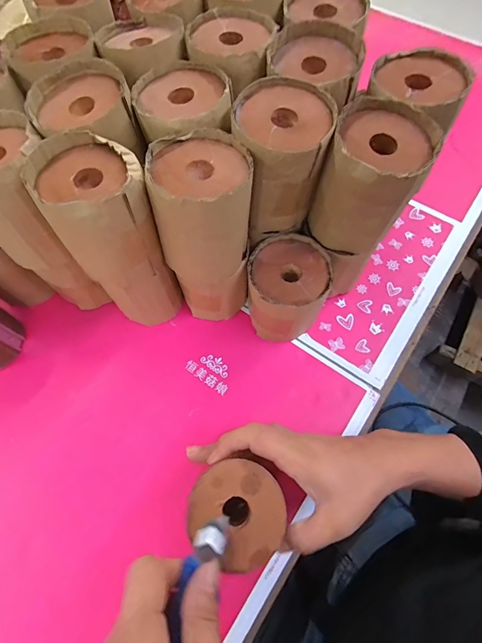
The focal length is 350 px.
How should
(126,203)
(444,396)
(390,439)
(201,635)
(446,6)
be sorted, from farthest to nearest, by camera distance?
(444,396) → (446,6) → (390,439) → (126,203) → (201,635)

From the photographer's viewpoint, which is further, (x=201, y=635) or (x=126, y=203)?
(x=126, y=203)

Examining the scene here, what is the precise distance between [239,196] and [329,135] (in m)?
0.089

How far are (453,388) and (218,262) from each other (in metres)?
1.042

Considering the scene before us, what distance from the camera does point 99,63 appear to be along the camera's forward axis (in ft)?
0.998

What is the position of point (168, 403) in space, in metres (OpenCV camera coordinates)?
(-0.085, 0.096, 0.407)

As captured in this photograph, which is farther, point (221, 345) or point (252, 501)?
point (221, 345)

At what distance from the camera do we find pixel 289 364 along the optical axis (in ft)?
1.374

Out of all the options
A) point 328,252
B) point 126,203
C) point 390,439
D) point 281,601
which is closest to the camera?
point 126,203

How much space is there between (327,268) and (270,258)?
0.196ft

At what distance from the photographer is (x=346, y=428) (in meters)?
0.391

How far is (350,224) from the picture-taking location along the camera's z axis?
0.321 meters

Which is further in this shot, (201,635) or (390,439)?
(390,439)

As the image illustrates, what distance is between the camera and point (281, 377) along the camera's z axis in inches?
16.29

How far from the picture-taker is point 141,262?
32.1 centimetres

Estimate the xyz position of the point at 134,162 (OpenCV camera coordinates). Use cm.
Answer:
(-8.3, -12.4, 27.2)

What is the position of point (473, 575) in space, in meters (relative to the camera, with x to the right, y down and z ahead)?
(0.190, 0.208, 0.284)

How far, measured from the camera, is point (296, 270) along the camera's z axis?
36.6cm

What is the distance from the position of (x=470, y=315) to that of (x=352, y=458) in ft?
3.358

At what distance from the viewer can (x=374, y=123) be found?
0.950 ft

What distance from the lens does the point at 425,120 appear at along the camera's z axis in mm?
283

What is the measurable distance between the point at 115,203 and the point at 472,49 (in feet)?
2.406

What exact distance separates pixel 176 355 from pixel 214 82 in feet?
0.942
